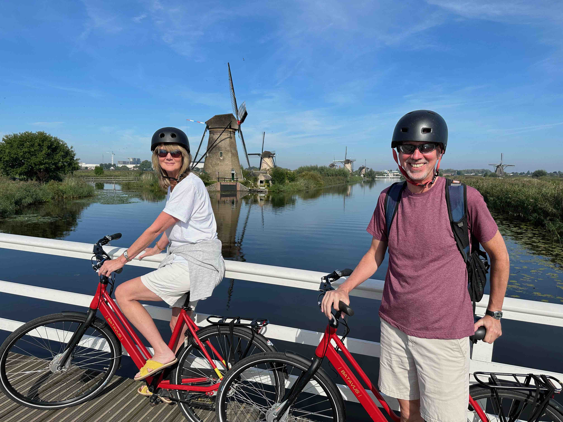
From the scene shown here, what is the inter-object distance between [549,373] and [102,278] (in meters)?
2.51

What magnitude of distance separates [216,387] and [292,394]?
22.5 inches

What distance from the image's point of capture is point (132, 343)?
2.13 m

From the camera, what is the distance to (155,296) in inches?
75.7

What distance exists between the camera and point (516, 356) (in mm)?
6016

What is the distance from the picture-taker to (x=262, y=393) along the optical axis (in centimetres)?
197

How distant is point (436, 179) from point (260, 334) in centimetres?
133

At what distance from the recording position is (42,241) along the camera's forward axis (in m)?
2.55

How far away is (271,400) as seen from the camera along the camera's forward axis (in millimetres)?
1904

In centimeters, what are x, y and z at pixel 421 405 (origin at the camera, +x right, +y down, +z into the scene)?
(62, 86, 147)

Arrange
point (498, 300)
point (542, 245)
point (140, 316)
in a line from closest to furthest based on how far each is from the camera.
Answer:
point (498, 300) → point (140, 316) → point (542, 245)

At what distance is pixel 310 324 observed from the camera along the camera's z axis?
719 cm

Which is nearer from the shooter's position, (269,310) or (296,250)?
(269,310)

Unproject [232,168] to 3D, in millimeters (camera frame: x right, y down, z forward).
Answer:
(-6376, -5474, 43062)

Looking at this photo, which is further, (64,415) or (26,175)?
(26,175)

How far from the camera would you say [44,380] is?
2.38 meters

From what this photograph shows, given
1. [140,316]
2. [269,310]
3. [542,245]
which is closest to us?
[140,316]

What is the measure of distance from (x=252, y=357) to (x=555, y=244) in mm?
16137

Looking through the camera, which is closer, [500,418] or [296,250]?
[500,418]

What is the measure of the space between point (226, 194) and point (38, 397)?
38658 millimetres

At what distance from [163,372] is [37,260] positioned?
11.6 metres

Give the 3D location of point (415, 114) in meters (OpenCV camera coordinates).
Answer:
(0.61, -0.44, 1.51)

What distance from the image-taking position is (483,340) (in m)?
1.49
